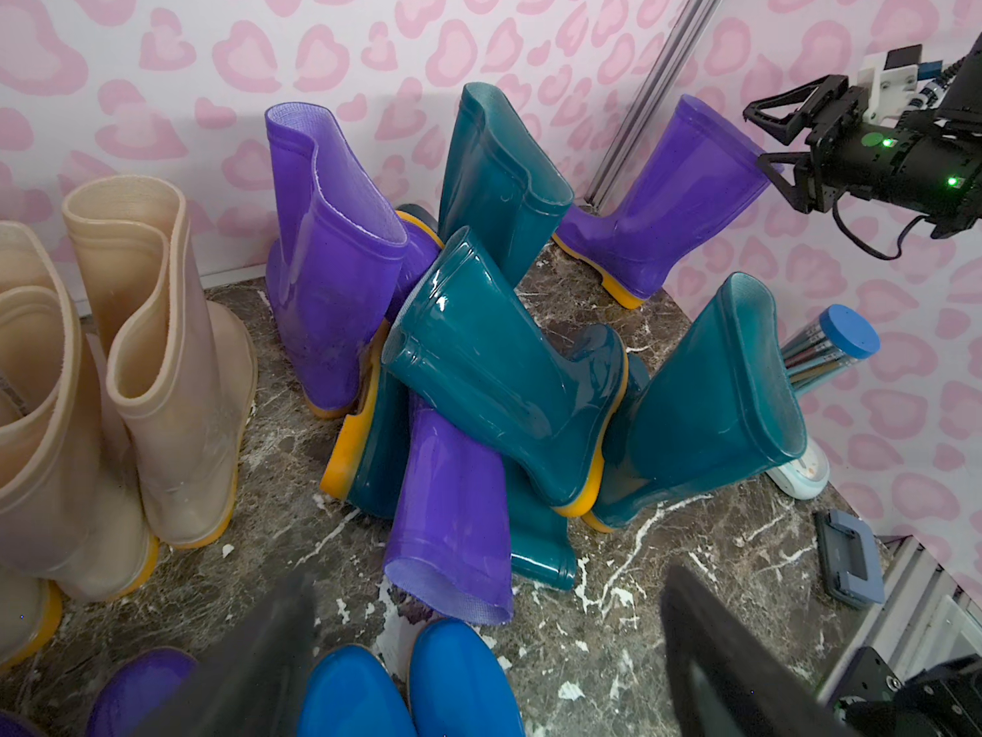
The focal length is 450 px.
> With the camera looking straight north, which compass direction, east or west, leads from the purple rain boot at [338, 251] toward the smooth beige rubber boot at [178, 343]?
west
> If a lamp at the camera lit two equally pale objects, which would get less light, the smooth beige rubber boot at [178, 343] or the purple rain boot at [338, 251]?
the purple rain boot
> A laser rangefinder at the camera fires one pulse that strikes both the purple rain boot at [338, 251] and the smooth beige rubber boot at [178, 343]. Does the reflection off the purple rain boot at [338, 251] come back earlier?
no
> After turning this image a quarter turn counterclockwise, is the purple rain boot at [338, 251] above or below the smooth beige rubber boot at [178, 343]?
above
